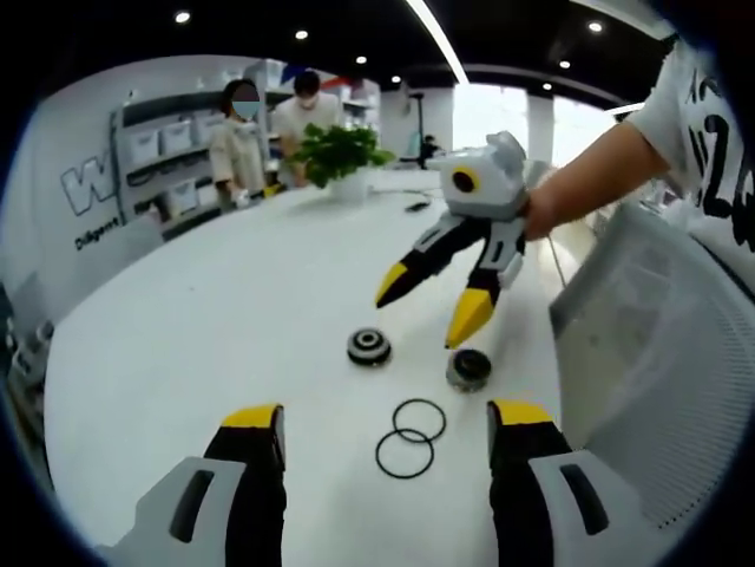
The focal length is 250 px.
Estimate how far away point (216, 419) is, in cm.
17.4
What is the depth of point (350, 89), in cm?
311.7
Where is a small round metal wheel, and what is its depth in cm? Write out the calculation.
Pixel: (368, 347)
Endpoints: (347, 346), (389, 346)
Size in pixels = 389 - 347 = 42 px
True size: about 4.1 cm
Depth = focal length * true size / size in pixels = 250 * 4.1 / 42 = 24.4 cm
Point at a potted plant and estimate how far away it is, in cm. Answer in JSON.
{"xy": [336, 154], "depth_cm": 73.3}
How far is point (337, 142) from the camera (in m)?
0.717
